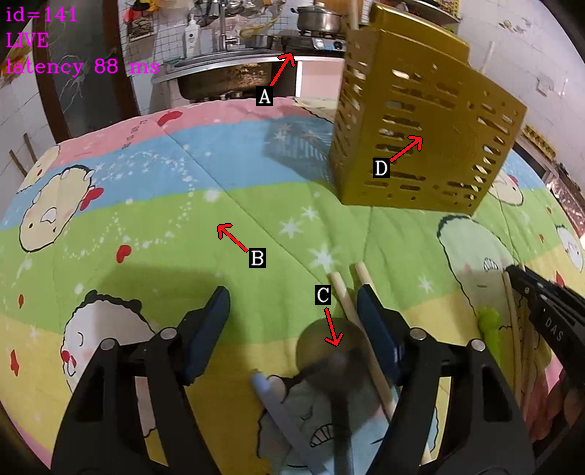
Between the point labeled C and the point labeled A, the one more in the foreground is the point labeled C.
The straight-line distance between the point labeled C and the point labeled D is 5.5 inches.
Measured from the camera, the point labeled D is 4.9 inches away.
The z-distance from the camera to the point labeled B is 5.8 inches.
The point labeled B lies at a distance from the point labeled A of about 39.0 inches.
